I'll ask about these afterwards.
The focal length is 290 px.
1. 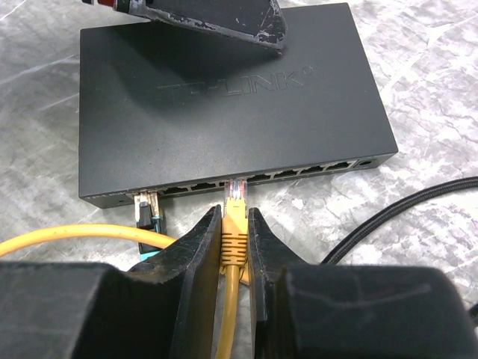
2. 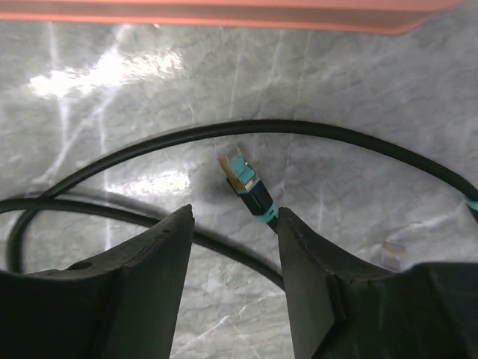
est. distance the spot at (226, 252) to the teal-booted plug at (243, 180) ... 5 cm.
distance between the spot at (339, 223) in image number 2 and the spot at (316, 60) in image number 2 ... 9 cm.
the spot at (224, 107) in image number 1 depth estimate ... 15 cm.
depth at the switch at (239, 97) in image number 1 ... 15 cm.
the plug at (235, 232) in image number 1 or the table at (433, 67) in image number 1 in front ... The plug.
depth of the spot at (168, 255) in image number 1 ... 8 cm.
